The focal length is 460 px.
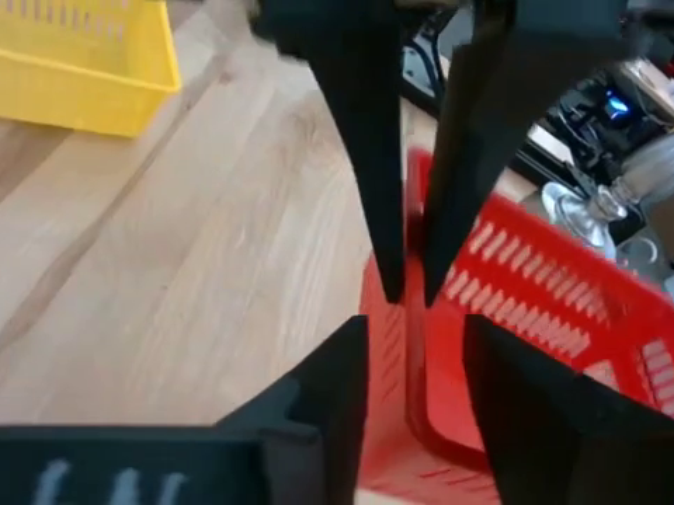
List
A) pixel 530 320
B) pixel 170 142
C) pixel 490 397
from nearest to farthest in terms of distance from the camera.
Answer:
pixel 490 397, pixel 530 320, pixel 170 142

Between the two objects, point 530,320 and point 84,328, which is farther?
point 84,328

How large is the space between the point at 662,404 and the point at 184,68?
392 millimetres

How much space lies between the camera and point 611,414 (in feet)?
0.189

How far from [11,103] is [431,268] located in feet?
0.861

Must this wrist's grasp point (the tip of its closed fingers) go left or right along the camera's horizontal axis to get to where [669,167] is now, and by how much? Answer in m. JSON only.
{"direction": "right", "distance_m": 0.313}

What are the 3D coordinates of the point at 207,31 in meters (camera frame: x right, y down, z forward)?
(-0.117, -0.201, 0.424)

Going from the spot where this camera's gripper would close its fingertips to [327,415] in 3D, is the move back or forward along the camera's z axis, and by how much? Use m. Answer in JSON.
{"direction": "back", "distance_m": 0.048}

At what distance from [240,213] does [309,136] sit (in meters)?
0.122

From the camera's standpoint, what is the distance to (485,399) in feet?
0.284

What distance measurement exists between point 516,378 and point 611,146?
12.736 feet

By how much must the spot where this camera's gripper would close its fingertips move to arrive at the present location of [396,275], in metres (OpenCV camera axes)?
(-0.002, -0.014, 0.015)

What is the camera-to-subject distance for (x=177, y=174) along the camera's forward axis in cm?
31.8

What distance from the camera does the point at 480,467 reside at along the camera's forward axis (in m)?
0.102

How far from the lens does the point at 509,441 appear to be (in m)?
0.077

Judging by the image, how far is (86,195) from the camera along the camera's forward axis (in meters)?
0.277

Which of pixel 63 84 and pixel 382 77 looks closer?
pixel 382 77

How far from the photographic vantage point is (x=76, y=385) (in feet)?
0.724

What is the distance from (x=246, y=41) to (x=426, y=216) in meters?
0.388

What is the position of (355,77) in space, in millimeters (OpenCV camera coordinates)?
(4, -37, 96)

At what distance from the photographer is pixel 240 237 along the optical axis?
1.030 ft

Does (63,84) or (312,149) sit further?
(312,149)

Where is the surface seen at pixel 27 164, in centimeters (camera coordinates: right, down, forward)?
(-17.4, -4.9, 26.9)

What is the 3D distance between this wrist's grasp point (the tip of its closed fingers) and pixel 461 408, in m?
0.085

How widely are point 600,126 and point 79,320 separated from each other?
3928 mm

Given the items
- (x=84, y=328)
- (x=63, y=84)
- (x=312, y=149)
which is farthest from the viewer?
(x=312, y=149)

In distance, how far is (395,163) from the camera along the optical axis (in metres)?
0.107
